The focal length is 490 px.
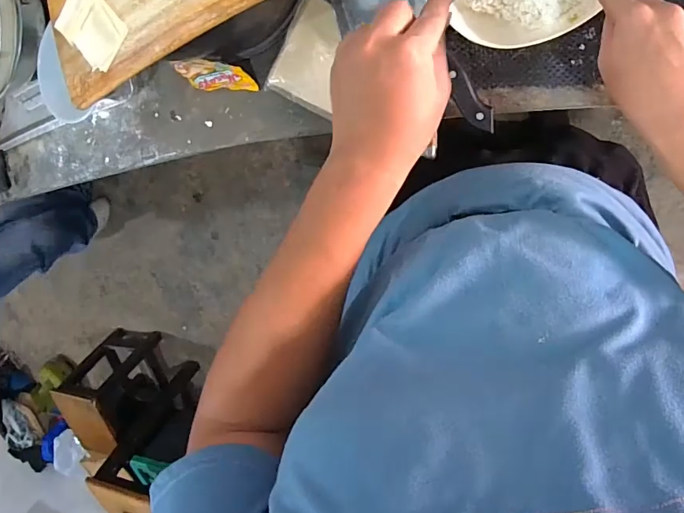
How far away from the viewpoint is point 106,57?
391 mm

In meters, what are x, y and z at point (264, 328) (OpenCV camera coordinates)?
(-0.053, 0.047, 0.318)

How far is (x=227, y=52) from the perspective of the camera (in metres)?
0.501

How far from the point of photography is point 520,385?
21.6 cm

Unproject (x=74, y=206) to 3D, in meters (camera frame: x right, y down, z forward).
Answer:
(-1.010, -0.175, 1.595)

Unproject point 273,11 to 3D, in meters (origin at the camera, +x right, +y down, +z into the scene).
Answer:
(-0.083, -0.250, 0.458)

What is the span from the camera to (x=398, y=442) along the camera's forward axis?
0.686 ft

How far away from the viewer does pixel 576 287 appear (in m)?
0.260

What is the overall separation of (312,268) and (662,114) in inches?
9.73

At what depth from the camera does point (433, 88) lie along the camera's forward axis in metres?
0.290

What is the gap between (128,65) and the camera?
0.395m

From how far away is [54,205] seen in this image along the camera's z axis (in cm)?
137.8

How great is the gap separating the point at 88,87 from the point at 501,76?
418 mm

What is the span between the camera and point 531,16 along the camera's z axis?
0.391m
